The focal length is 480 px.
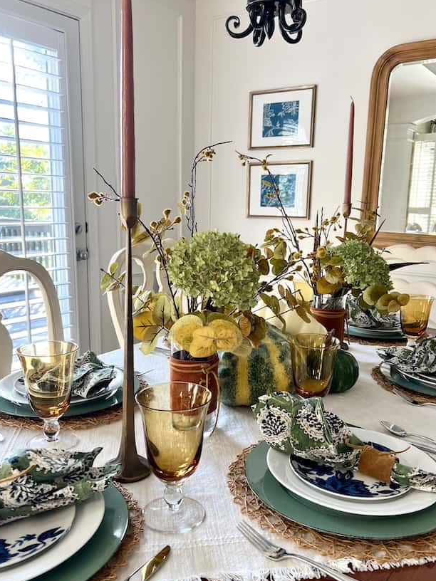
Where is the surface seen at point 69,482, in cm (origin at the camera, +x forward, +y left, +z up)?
(59, 18, -24)

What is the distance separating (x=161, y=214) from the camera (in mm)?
3215

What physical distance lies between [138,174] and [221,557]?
104 inches

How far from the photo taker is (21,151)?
87.4 inches

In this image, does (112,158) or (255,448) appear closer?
(255,448)

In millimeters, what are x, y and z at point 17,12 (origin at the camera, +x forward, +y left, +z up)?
(2147, 904, 1255)

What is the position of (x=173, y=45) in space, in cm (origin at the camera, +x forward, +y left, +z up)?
(304, 28, 157)

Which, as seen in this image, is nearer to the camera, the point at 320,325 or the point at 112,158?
the point at 320,325

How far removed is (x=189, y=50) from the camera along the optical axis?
10.3ft

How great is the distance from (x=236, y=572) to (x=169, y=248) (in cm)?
47

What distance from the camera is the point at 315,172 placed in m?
2.82

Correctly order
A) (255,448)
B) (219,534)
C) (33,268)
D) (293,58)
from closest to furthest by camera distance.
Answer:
(219,534), (255,448), (33,268), (293,58)

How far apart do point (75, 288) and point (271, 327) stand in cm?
180

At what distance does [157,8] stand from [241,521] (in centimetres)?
306

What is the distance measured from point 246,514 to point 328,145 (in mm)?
2495

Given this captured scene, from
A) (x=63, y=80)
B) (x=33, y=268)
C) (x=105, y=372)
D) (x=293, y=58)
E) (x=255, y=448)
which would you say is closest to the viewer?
(x=255, y=448)

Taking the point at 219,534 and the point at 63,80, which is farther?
the point at 63,80

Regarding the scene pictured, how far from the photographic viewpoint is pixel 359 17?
2.58 metres

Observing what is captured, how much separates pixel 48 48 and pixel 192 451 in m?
2.31

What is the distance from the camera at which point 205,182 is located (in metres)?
3.27

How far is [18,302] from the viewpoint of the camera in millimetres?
2279

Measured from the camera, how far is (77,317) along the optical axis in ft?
8.59

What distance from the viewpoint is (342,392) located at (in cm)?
104
